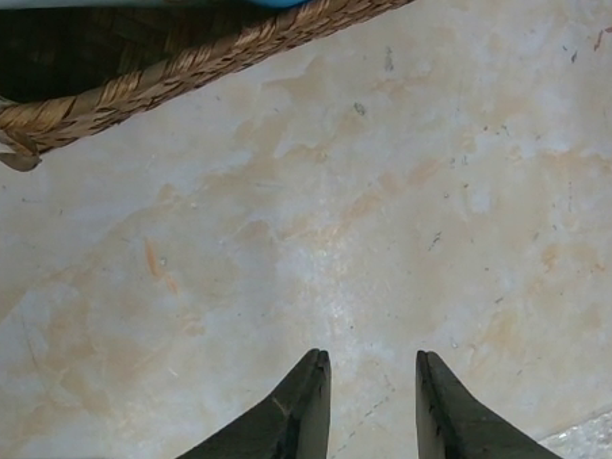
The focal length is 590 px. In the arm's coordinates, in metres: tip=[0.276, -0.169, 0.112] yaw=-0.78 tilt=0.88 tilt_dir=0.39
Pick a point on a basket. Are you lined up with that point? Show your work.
Basket: at (48, 73)
Spot straight below the gripper: (265, 318)
Gap right in the image: about -0.076 m
Gap up in the image: about 0.087 m
Image right, in the arm's axes = (cos(yaw), sin(yaw)) = (cos(-0.78), sin(-0.78)) = (0.711, -0.703)
Image up, in the arm's axes = (-sin(yaw), cos(yaw)) = (0.703, 0.711)
Move = gap right * image right + gap up * image up = -0.076 * (0.711, -0.703) + 0.087 * (0.703, 0.711) = (0.007, 0.115) m
Target = tip + move = (0.276, -0.169) + (0.007, 0.115) = (0.283, -0.054) m
Distance to move = sqrt(0.007^2 + 0.115^2) = 0.115 m
Lined up (within 0.02 m)? 0.115 >= 0.02, so no
